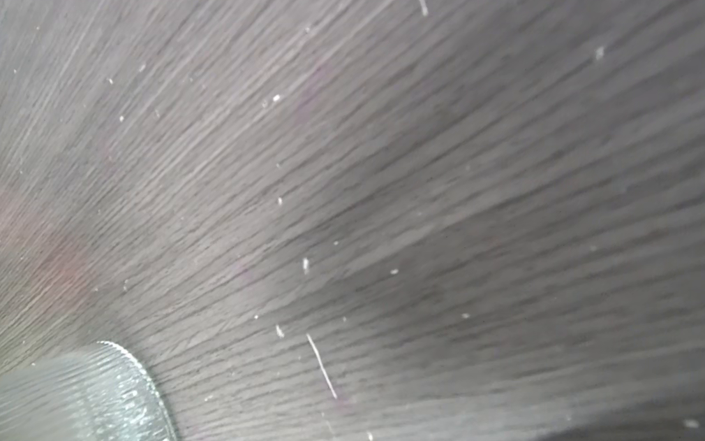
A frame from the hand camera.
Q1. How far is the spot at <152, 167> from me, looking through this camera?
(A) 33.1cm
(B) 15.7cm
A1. (B) 15.7cm

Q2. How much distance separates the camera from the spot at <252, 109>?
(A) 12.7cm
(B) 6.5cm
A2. (A) 12.7cm

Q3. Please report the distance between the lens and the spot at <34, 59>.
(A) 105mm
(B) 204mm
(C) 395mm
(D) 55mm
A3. (B) 204mm

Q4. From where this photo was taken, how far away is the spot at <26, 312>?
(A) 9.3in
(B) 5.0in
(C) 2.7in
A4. (A) 9.3in

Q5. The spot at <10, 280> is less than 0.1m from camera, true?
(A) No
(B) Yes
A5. (A) No

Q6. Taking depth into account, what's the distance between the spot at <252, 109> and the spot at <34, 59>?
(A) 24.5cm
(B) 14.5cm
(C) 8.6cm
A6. (B) 14.5cm

